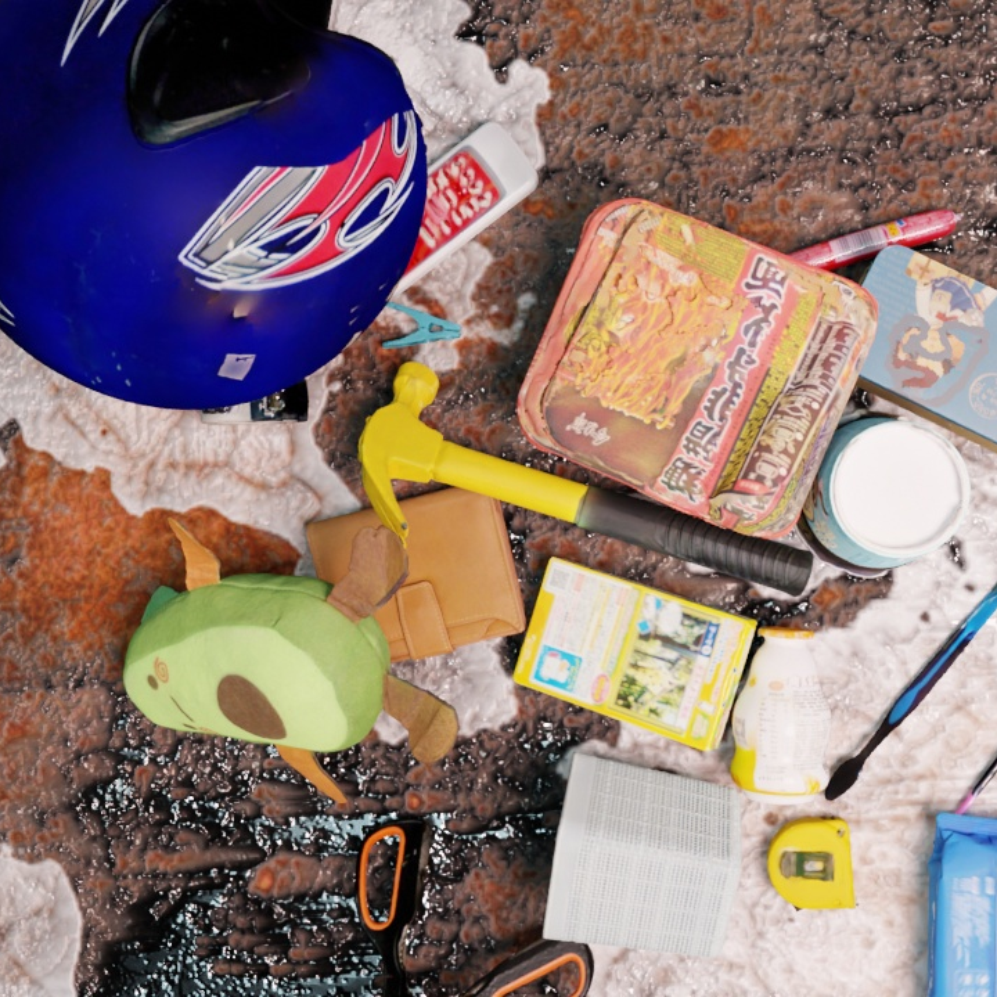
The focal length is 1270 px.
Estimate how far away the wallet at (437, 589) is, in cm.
84.9
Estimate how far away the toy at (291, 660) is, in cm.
80.3
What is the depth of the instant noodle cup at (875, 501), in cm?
77.5
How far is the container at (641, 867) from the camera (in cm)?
79.2
